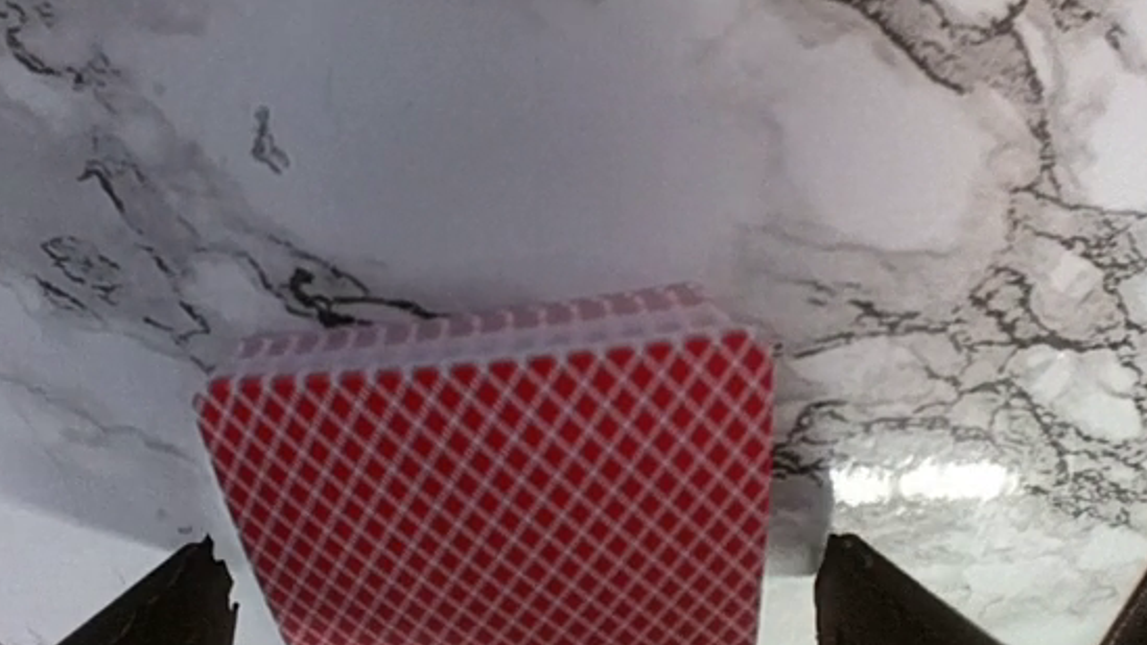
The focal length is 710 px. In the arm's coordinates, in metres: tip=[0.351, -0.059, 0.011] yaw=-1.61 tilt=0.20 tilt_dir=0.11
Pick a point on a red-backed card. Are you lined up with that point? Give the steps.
Red-backed card: at (498, 510)
Spot straight below the gripper: (520, 589)
Offset right in the picture ≈ -0.002 m
Offset up in the picture ≈ 0.025 m
Picture right, in the arm's axes = (cos(yaw), sin(yaw)) = (cos(-1.61), sin(-1.61)) = (-0.039, -0.999)
Picture up, in the arm's axes = (-sin(yaw), cos(yaw)) = (0.999, -0.039)
Move = offset right × picture right + offset up × picture up = -0.002 × (-0.039, -0.999) + 0.025 × (0.999, -0.039) = (0.025, 0.001) m
Target = tip + move = (0.351, -0.059) + (0.025, 0.001) = (0.376, -0.058) m
Length of the move = √(0.025² + 0.001²) = 0.025 m
Lined up (within 0.02 m)? 0.025 ≥ 0.02, so no
